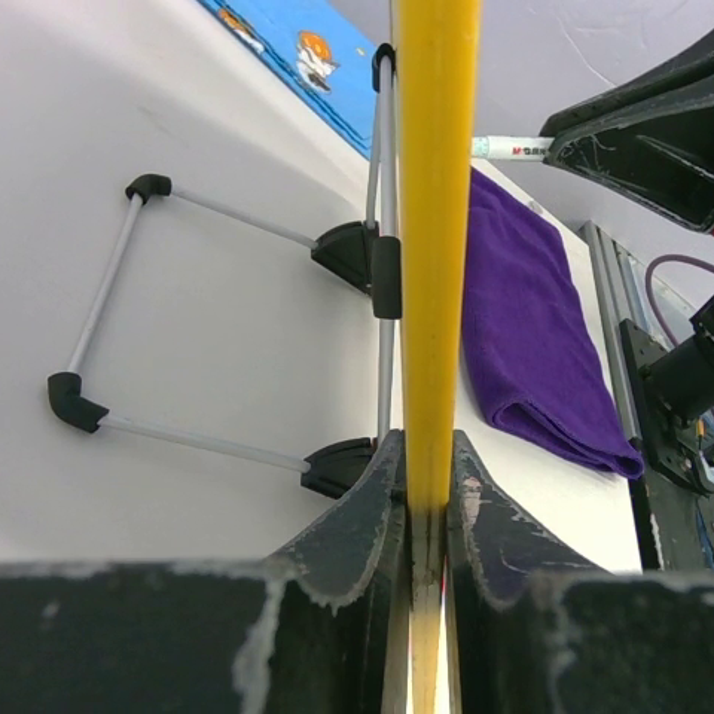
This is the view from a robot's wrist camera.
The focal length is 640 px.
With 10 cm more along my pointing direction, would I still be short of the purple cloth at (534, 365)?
Yes
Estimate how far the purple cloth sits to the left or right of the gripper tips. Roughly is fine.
Right by 7 cm
